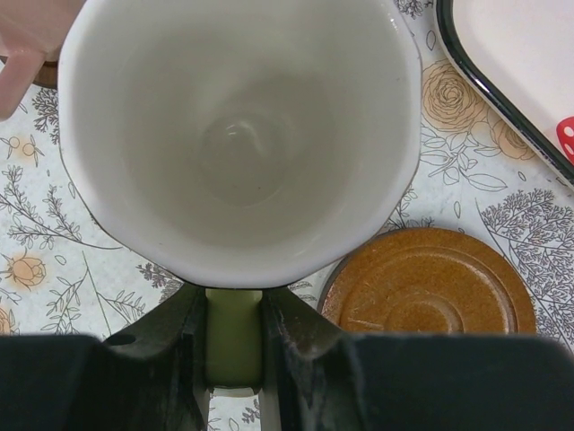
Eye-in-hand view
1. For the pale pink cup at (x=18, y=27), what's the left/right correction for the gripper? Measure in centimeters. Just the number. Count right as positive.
-8.3
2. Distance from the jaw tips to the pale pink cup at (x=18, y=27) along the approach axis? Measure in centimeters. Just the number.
7.0
